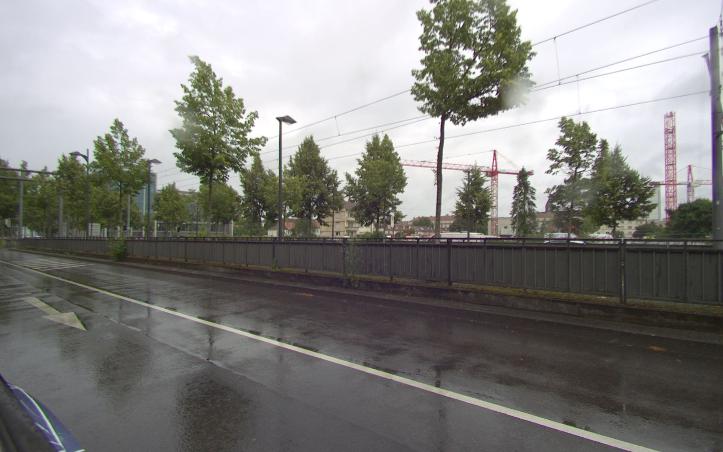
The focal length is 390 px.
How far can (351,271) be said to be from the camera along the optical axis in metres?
9.36

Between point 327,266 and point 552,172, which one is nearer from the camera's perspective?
point 327,266

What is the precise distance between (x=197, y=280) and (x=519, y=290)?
9832mm

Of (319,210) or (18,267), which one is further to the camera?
(319,210)

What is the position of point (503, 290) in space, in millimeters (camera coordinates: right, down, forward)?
(2538, 1126, 7020)

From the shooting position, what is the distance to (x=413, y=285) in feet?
26.4

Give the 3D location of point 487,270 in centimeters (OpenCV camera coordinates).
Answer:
(231, 80, 720)

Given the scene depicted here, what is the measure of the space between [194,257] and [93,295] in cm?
543

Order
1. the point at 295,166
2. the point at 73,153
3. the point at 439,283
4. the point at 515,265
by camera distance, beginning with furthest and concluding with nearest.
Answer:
the point at 295,166, the point at 73,153, the point at 439,283, the point at 515,265

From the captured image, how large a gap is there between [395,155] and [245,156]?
35.6 ft

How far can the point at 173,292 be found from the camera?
1567 cm

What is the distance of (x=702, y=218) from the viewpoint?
8027 cm

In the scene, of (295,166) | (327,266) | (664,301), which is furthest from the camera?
(295,166)

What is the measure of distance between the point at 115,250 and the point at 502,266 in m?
19.0

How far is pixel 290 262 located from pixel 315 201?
121 feet

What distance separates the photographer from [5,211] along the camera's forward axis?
4746 centimetres

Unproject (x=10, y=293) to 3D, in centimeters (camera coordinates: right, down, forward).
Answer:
(-895, 166, 965)

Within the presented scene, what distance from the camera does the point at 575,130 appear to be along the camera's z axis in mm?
17057

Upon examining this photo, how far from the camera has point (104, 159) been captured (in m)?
20.8

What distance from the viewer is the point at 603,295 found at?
6.16 meters

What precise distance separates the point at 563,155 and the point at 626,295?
1301 centimetres

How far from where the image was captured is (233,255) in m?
12.7

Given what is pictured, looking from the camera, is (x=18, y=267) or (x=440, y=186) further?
(x=18, y=267)
